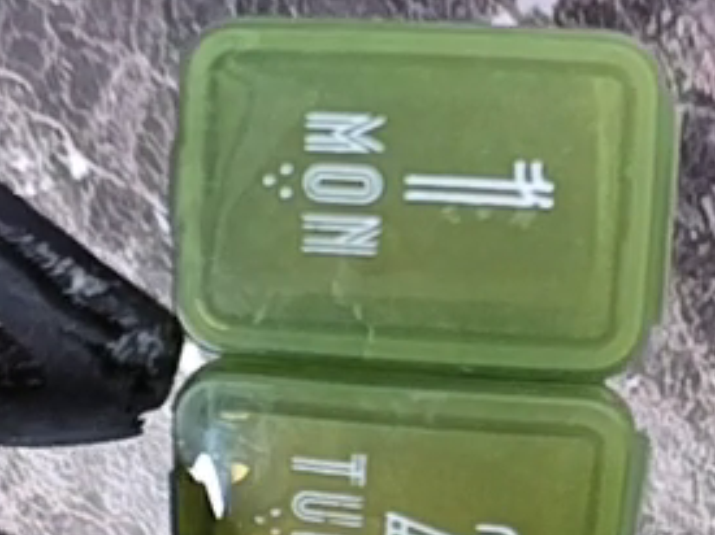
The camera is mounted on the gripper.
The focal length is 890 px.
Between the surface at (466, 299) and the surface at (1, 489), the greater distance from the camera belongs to the surface at (1, 489).
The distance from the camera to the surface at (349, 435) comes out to 73 mm.
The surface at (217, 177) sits 72 mm from the camera.
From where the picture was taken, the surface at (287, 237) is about 72 mm away.
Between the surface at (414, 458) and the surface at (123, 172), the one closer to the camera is the surface at (414, 458).
